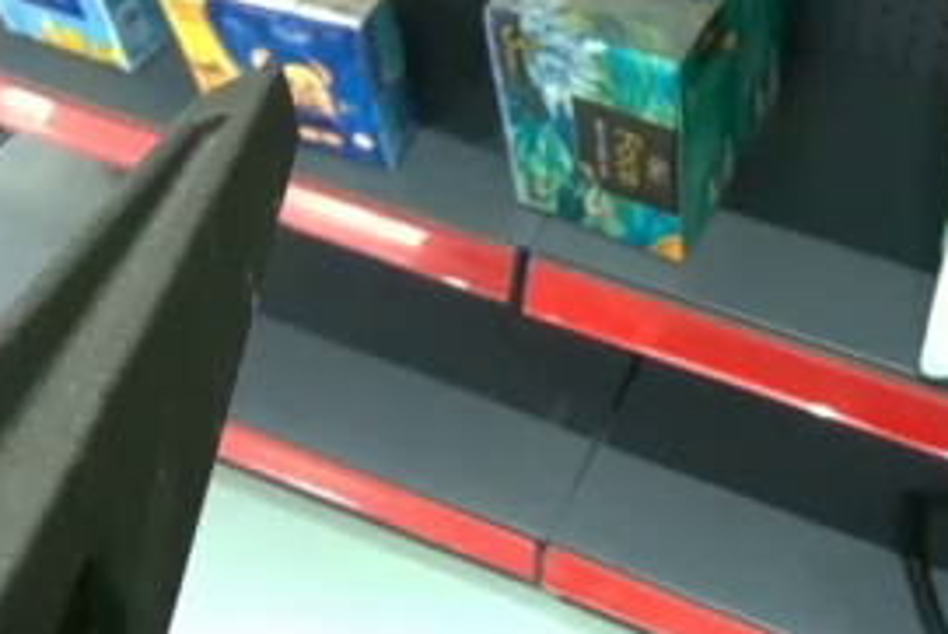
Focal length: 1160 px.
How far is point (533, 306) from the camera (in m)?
0.881
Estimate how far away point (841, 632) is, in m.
1.035
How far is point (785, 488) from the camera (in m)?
1.135
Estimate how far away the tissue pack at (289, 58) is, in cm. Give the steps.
Physical span ≈ 18.6 cm
Opposite edges: (181, 39), (405, 80)
Span in the image = √((405 − 181)² + (80 − 39)²) = 228 px
Depth = focal length × physical span / span in the image = 1160 × 18.6 / 228 = 94.6 cm
